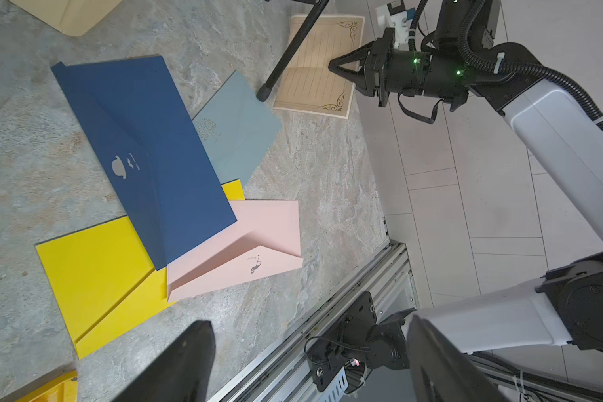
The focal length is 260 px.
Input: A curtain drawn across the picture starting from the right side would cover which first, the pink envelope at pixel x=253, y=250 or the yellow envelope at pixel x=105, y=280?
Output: the pink envelope
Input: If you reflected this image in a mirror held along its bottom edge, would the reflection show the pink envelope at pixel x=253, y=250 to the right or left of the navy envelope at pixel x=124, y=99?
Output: right
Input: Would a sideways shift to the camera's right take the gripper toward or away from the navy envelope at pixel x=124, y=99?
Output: away from
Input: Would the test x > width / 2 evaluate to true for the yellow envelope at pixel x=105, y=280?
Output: no
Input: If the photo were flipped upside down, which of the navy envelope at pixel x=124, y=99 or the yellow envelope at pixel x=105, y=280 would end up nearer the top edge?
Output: the yellow envelope
